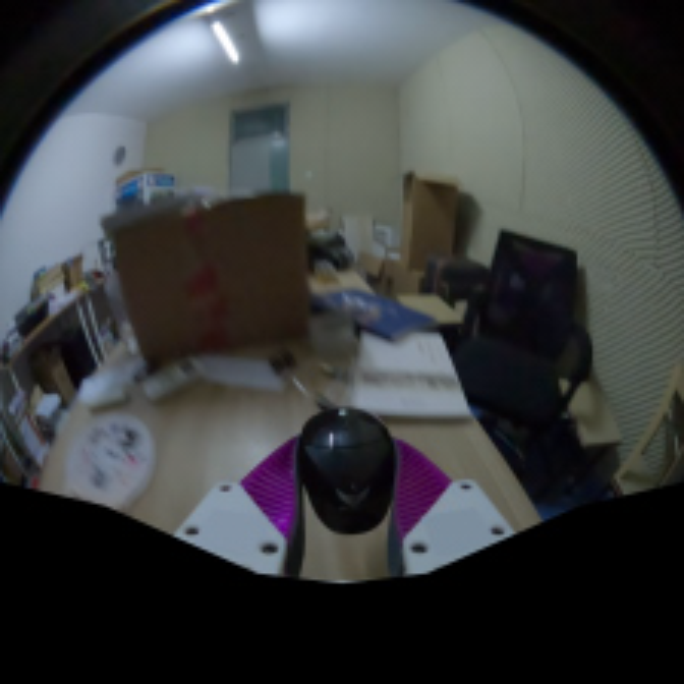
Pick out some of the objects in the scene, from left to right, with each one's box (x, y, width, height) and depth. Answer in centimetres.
brown cardboard box: [113, 195, 195, 168], 47.7 cm
white paper: [195, 354, 89, 37], 49.5 cm
blue booklet: [315, 290, 122, 52], 63.0 cm
white book: [351, 333, 119, 85], 43.7 cm
white paper: [351, 373, 119, 45], 40.4 cm
brown cardboard box: [357, 250, 28, 31], 284.6 cm
white paper: [360, 333, 98, 46], 50.6 cm
brown cardboard box: [379, 260, 45, 36], 241.6 cm
brown cardboard box: [400, 174, 58, 98], 179.0 cm
black office chair: [455, 232, 137, 214], 100.4 cm

